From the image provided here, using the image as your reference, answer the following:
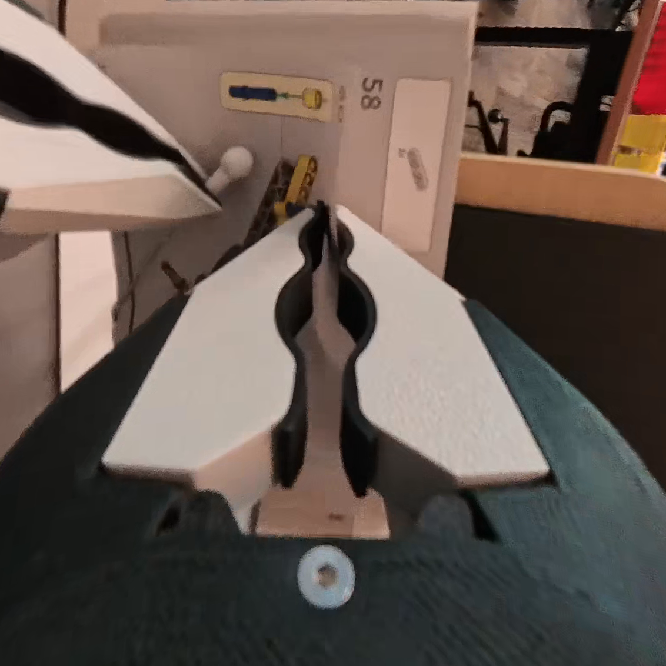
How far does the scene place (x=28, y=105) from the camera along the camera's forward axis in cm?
11.6

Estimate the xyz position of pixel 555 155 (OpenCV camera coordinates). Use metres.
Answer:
(0.877, -0.728, 1.784)

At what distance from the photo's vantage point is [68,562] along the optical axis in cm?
6.0

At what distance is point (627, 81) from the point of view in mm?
1105

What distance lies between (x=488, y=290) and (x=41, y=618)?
144 mm

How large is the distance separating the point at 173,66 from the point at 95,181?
2.61 inches

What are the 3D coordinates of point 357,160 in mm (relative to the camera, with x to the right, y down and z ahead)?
(7, -56, 141)

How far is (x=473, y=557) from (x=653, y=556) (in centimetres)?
2.3

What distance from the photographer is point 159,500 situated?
0.214ft

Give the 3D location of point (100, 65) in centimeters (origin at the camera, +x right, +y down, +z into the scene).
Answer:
(-8.4, -9.8, 15.4)

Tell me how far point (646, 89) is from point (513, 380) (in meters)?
1.473

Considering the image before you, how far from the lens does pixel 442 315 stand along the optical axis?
3.61 inches

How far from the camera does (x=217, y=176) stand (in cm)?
15.0

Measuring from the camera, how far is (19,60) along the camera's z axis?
4.19 inches

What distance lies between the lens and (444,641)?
0.052 meters

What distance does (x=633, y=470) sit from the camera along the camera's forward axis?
0.228 feet

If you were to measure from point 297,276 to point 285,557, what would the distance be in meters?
0.057
